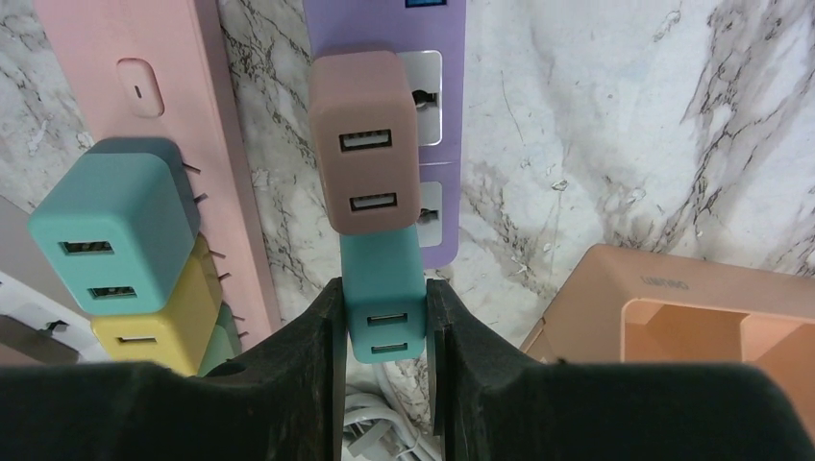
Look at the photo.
<question>With y growing downward, would a filter keeping objects whose y is smaller than the y of the yellow adapter at pixel x=162, y=336 keep the plug at pixel x=363, y=106?</question>
<answer>Yes.</answer>
<question>If the yellow adapter at pixel x=162, y=336 tows the plug at pixel x=363, y=106 behind it, which way is the pair heading in the image, right or left?</question>
<answer>Left.</answer>
<question>If the yellow adapter at pixel x=162, y=336 slid steadily leftward across the picture while the plug at pixel x=363, y=106 stayed put, would their side-to-side gap shrink at first?</question>
<answer>No.</answer>
